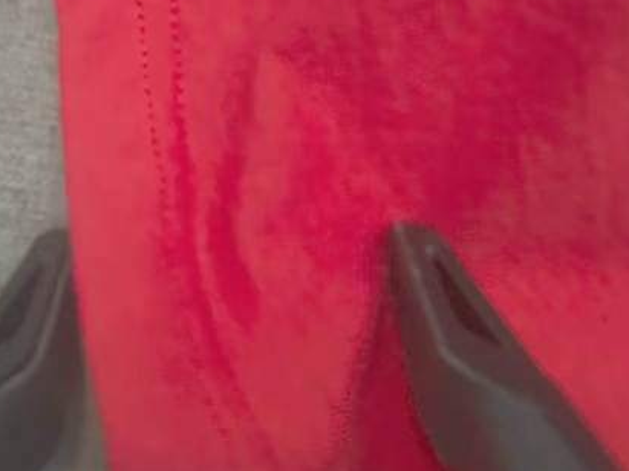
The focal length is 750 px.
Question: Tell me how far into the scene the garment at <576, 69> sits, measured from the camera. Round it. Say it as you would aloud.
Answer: Four inches

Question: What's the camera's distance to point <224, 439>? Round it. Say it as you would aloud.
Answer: Four inches

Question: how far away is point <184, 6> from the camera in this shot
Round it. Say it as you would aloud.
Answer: Four inches

